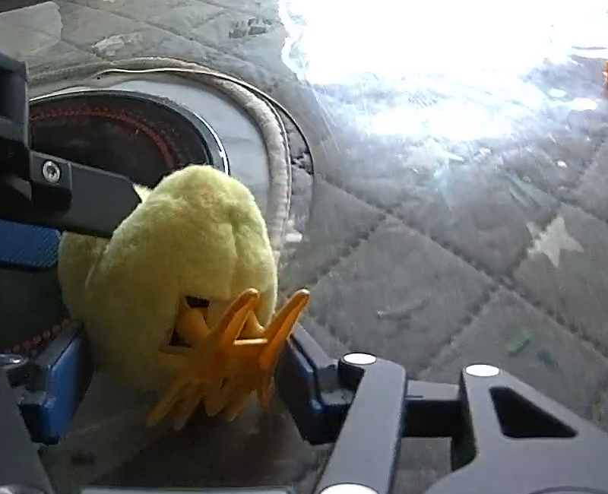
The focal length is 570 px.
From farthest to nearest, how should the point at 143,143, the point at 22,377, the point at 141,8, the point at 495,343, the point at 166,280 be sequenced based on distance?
1. the point at 141,8
2. the point at 143,143
3. the point at 495,343
4. the point at 166,280
5. the point at 22,377

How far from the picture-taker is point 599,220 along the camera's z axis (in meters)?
0.211

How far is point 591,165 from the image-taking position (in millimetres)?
236

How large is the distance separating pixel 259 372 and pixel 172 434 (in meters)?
0.054

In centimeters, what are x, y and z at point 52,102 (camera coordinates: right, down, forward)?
(-16.4, -9.5, 33.6)

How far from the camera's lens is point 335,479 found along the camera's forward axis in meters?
0.066

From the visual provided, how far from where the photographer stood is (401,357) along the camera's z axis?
0.179 m

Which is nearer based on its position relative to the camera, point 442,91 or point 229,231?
point 229,231

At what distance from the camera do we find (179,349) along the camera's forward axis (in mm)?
132

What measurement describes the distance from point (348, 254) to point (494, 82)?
15.0cm

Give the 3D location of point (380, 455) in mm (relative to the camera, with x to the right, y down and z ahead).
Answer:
(11, 28, 72)

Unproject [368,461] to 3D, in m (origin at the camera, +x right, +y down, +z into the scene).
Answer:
(0.009, 0.028, 0.071)

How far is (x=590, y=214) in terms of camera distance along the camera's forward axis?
0.214m

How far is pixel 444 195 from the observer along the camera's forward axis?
232mm

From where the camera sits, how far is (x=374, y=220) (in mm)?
227

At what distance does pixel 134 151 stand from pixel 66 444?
6.62 inches

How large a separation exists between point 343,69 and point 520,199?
0.142 metres

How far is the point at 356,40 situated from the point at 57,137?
19.6 cm

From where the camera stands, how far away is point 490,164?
0.799 feet

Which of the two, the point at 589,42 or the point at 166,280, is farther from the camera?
the point at 589,42

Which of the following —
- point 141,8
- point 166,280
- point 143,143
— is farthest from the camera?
point 141,8

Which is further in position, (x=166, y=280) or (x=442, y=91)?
(x=442, y=91)

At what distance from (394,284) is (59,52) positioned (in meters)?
0.341
